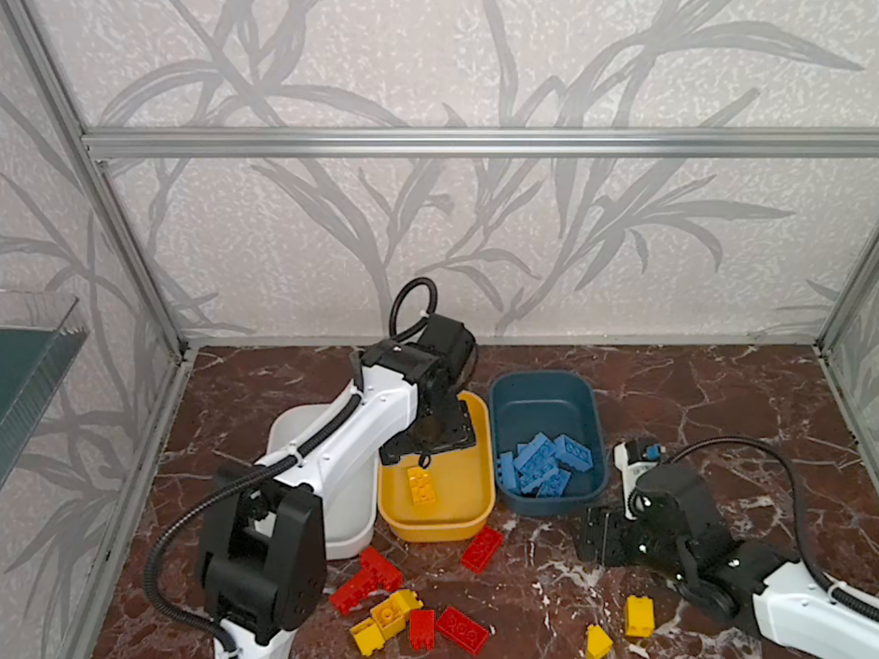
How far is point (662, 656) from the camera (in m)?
0.878
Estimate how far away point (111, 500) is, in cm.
106.2
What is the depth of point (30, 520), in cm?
88.8
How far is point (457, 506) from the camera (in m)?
0.986
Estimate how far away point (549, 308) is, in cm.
122.4
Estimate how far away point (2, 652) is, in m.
0.829
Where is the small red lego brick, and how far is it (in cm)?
(423, 627), 87.6 cm
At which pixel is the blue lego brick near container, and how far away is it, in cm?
(565, 448), 101.6 cm
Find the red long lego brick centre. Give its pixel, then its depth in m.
(454, 624), 0.889 m
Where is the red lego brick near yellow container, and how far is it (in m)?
(488, 541), 0.961 m
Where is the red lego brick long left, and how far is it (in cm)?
(350, 596), 90.3 cm
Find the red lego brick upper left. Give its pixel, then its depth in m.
(377, 573), 0.919 m
